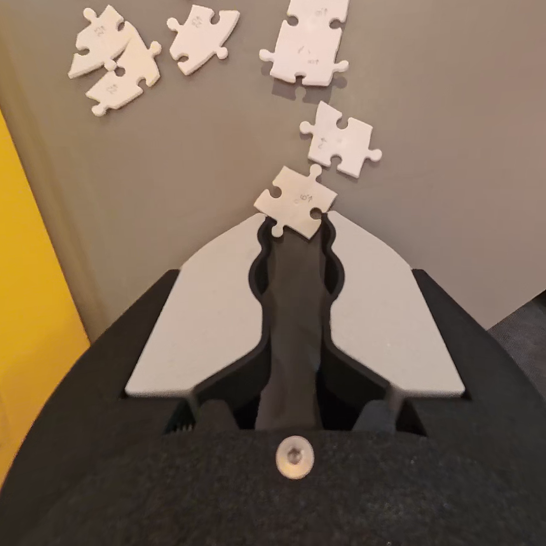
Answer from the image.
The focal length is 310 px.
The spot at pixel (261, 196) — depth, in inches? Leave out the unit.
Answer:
5.6
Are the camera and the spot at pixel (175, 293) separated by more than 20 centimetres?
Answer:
No
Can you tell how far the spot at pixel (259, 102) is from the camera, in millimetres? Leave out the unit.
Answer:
147
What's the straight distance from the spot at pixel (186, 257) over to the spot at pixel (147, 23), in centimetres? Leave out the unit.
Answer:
12.5
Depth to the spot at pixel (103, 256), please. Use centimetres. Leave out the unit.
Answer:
16.0
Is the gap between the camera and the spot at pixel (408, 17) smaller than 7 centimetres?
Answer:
No
